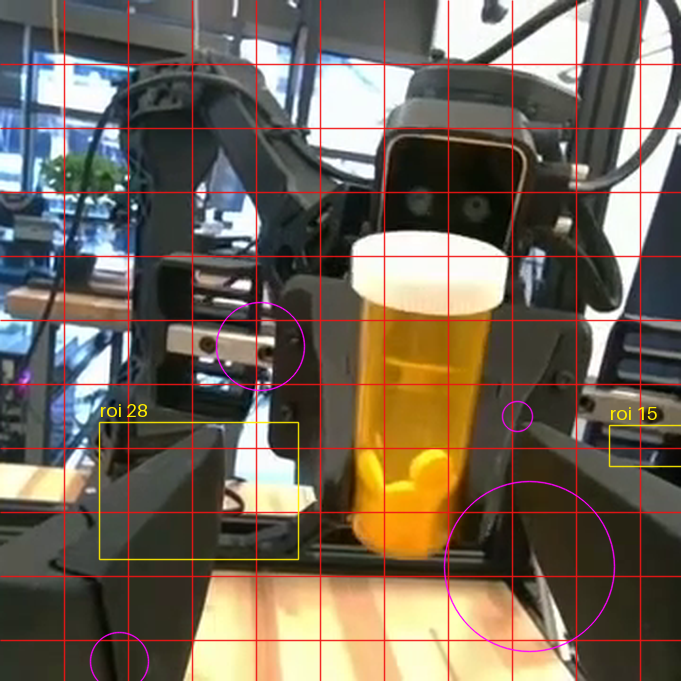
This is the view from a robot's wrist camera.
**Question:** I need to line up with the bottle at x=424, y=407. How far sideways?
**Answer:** right 10 mm

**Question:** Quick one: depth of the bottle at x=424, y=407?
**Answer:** 108 mm

